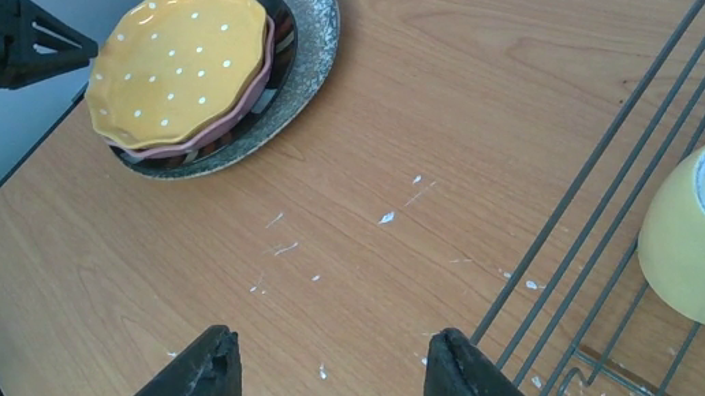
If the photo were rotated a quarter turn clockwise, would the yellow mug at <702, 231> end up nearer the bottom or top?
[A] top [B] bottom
[B]
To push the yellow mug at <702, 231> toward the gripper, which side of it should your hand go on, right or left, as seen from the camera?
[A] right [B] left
[A]
